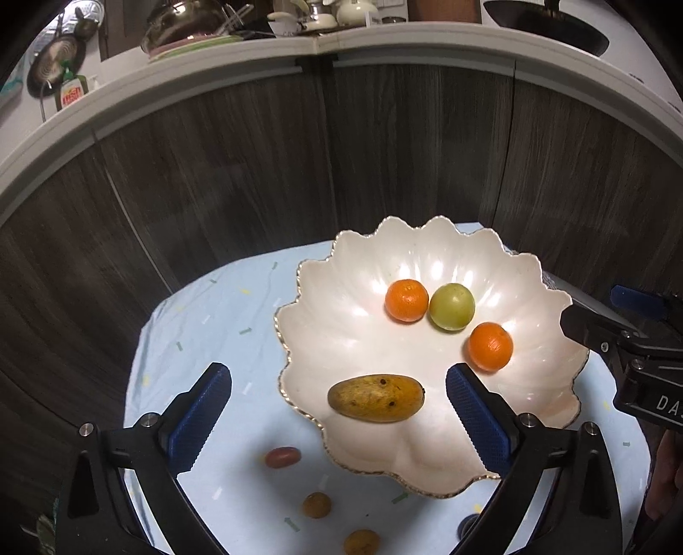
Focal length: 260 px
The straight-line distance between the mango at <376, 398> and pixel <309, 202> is 51 cm.
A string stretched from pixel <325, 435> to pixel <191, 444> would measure 10 cm.
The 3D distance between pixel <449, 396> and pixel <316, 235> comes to 59 cm.
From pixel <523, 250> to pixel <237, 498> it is 53 cm.
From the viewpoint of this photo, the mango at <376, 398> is 17 cm away.
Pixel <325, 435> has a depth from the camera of 15 cm.
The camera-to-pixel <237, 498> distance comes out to 16 cm.
